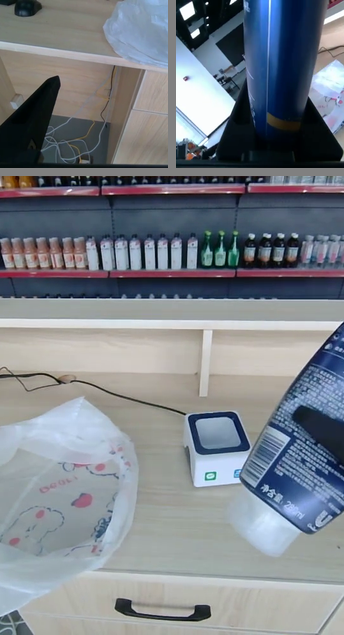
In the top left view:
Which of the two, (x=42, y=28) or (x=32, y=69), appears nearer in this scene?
(x=42, y=28)

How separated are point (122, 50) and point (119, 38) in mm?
31

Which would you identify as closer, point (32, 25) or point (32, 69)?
point (32, 25)

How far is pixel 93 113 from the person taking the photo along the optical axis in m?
1.251

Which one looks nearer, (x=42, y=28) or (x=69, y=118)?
(x=42, y=28)

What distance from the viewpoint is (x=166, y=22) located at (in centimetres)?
21.2

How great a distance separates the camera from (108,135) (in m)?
1.204

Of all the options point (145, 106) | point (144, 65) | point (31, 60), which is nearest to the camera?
point (144, 65)

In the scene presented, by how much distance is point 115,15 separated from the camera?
12.96 inches

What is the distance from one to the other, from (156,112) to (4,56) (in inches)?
39.11

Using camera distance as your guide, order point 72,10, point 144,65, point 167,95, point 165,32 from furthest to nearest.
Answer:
point 72,10
point 167,95
point 144,65
point 165,32

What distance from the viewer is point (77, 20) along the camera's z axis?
444mm

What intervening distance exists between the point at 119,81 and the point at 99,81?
17.6 centimetres

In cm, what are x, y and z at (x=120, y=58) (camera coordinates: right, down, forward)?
(7.9, -5.5, 31.8)

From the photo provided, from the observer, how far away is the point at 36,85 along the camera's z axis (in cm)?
117.8

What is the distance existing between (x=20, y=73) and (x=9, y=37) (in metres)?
0.800

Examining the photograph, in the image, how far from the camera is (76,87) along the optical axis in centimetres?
111.4

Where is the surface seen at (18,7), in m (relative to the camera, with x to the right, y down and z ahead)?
(-0.182, -0.215, 0.462)

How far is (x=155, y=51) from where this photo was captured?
0.887 ft

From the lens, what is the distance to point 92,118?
129.7cm

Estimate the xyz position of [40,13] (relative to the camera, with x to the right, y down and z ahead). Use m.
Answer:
(-0.125, -0.210, 0.476)

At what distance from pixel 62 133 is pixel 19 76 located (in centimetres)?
53.8

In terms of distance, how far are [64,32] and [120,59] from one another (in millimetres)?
164
